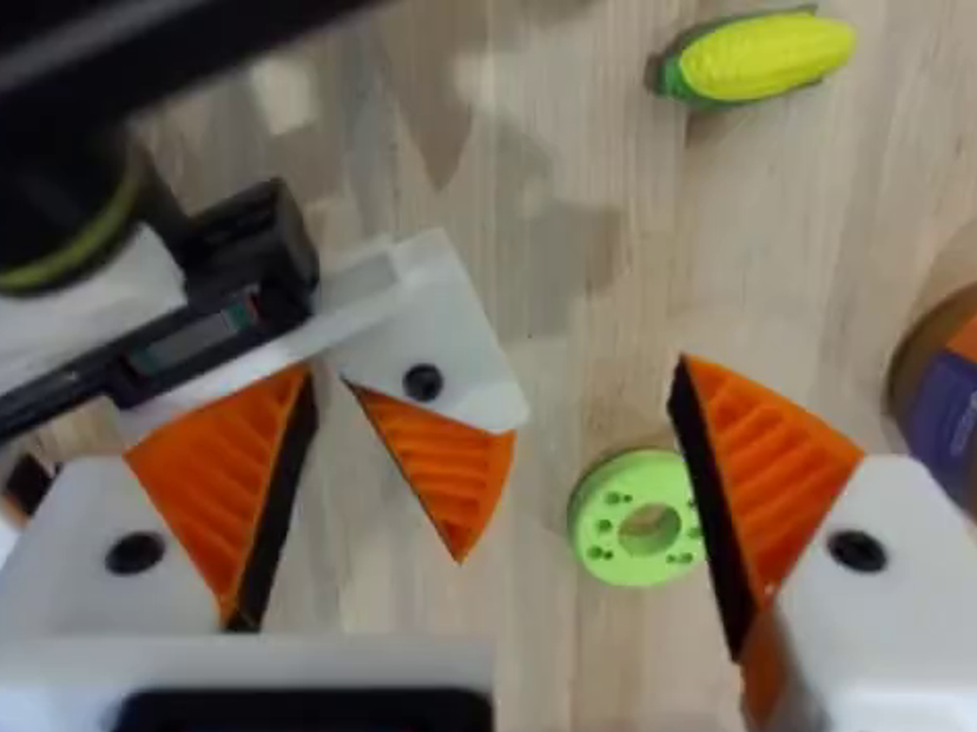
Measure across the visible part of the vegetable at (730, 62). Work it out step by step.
True size ≈ 8.8 cm
Edge pixels: (655, 79), (854, 35)
Size in pixels = √((854 - 655)² + (79 - 35)²) = 204 px
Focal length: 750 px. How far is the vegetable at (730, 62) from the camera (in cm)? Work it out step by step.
Depth = focal length · true size / size in pixels = 750 · 8.8 / 204 = 32.4 cm
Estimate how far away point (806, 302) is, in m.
0.409
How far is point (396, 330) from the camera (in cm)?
18.6
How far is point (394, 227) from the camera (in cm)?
36.0
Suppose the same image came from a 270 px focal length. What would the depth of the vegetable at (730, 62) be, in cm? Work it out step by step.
Depth = focal length · true size / size in pixels = 270 · 8.8 / 204 = 11.6 cm
